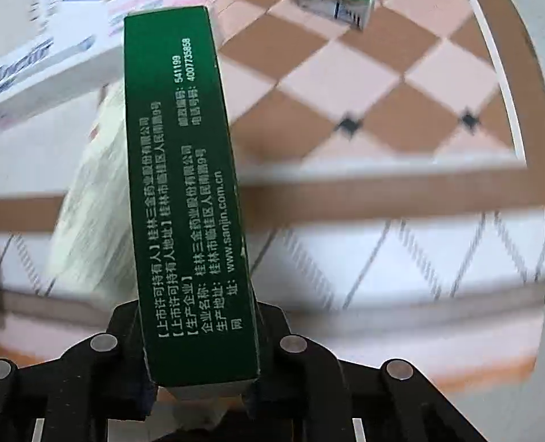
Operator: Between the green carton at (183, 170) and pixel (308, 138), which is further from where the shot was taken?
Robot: Pixel (308, 138).
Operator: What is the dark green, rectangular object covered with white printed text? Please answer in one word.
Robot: Box
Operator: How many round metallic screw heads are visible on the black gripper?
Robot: Four screw heads
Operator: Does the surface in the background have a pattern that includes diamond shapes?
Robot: Yes, the surface has a pattern that includes diamond shapes.
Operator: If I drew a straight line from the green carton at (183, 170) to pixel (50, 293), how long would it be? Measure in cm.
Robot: About 19.8 cm.
